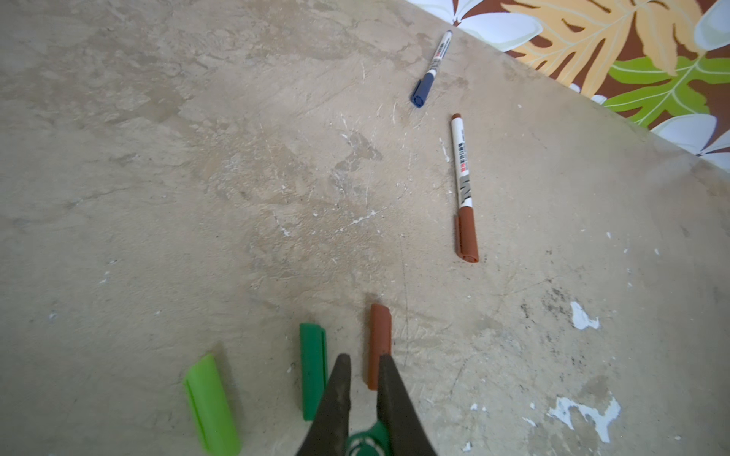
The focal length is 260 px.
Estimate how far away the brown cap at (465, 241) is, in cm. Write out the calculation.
Physical size ≈ 4.1 cm
Edge pixels: (462, 207), (468, 261)
Size in pixels = √((468 − 462)² + (261 − 207)²) = 54 px
Depth = focal length × physical size ÷ size in pixels = 260 × 4.1 ÷ 54 = 19.7 cm
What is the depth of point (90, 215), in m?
0.135
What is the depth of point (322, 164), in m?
0.191
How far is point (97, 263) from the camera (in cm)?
12.8
